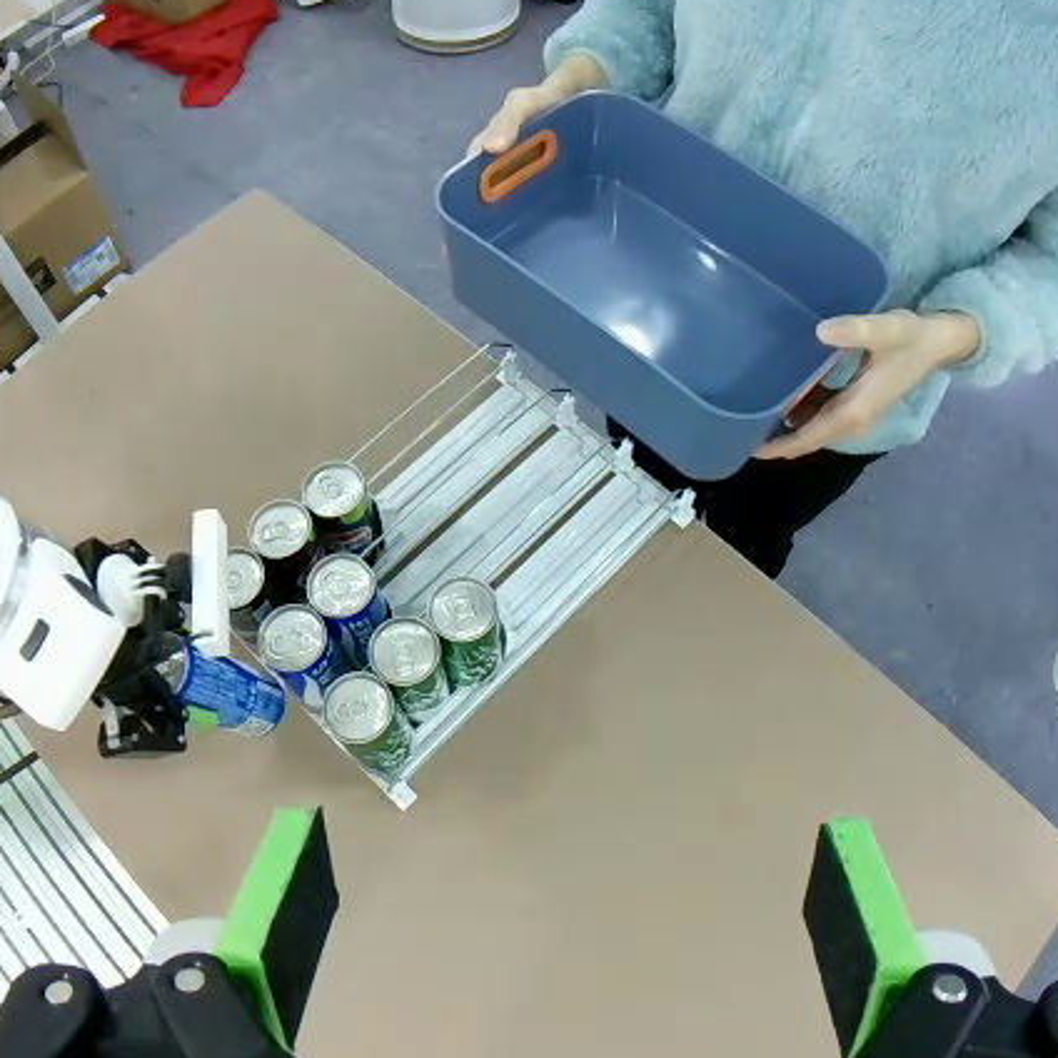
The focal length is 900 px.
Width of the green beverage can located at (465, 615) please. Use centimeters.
roughly 4 cm
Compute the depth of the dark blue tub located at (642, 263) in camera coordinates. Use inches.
roughly 27 in
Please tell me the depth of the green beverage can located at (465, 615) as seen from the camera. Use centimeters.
roughly 65 cm
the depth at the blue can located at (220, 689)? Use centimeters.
roughly 58 cm
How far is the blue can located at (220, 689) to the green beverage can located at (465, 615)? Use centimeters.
roughly 18 cm
